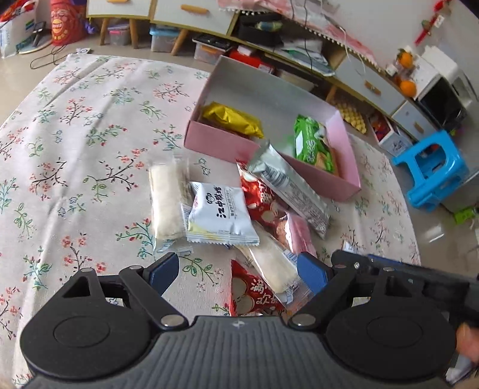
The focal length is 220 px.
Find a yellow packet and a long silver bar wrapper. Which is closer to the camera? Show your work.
Yellow packet: at (232, 120), depth ≈ 25.8 cm
Long silver bar wrapper: at (290, 188), depth ≈ 22.9 cm
Compare the depths: 22.9 < 25.8
Answer: long silver bar wrapper
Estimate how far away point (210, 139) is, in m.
0.240
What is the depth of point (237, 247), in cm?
21.6
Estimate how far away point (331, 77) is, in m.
0.907
